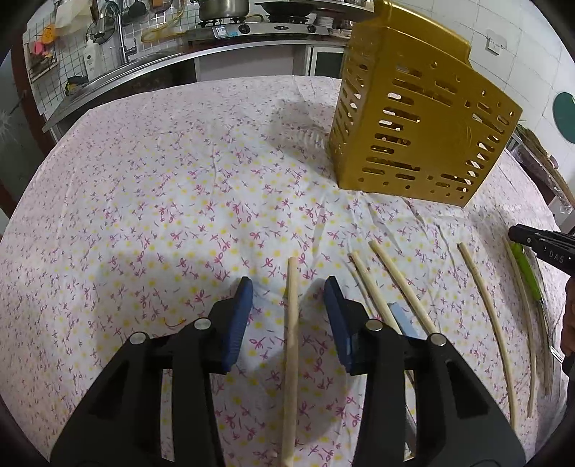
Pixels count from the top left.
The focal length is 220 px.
Estimate, in the real 3D scene, the distance from the spot at pixel (396, 199) to the spot at pixel (125, 212). [m] Just the number. Answer: 0.222
how far is it the spot at pixel (233, 361) to the spot at pixel (268, 168)
[m] Just the number. Answer: 0.145
As seen in the photo, which lies farther from the camera: the spot at pixel (233, 361) or the spot at pixel (125, 212)? Answer: spot at pixel (125, 212)
I want the one farther from the camera, the spot at pixel (396, 199) or the spot at pixel (293, 320). Answer: spot at pixel (396, 199)
Work out how far the spot at pixel (193, 76) is from the camera's viewpoint. [m] Just the number. Answer: 0.648
Compute the depth of the spot at pixel (436, 170) in camera coordinates. [m] Just the number. Answer: 0.150
What's the distance from my viewpoint to the spot at pixel (268, 168)? [m] Just the number. Answer: 0.177
